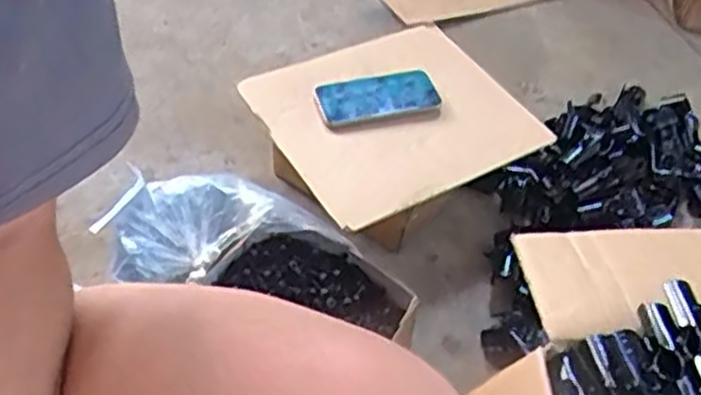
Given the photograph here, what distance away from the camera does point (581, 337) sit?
0.672 m

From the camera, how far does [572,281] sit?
71.3 cm

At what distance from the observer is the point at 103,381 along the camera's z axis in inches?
13.38

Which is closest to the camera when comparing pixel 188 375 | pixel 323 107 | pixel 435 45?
pixel 188 375

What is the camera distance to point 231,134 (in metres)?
1.001

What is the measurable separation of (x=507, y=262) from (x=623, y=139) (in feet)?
0.951

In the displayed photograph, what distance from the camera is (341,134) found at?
85.9 cm

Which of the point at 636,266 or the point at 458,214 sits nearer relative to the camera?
the point at 636,266

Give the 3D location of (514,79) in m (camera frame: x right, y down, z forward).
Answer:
(0.245, -0.176, 1.119)

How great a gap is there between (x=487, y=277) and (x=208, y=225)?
0.322 meters

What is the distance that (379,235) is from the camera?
866 mm

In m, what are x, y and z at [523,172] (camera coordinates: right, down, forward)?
(0.224, -0.032, 0.964)

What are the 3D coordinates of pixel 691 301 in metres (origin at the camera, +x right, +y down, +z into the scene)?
(0.295, 0.090, 0.647)

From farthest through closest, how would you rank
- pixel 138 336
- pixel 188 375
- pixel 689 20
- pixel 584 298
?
1. pixel 689 20
2. pixel 584 298
3. pixel 138 336
4. pixel 188 375

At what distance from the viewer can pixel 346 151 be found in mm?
839

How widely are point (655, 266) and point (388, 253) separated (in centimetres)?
30.2

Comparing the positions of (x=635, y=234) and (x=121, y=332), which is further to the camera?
(x=635, y=234)

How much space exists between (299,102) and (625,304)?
0.438 meters

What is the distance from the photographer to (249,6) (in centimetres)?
120.0

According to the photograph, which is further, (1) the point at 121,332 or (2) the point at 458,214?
(2) the point at 458,214

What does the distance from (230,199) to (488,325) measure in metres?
0.316

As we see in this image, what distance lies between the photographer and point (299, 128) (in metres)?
0.869

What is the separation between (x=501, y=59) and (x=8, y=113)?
95.2 cm
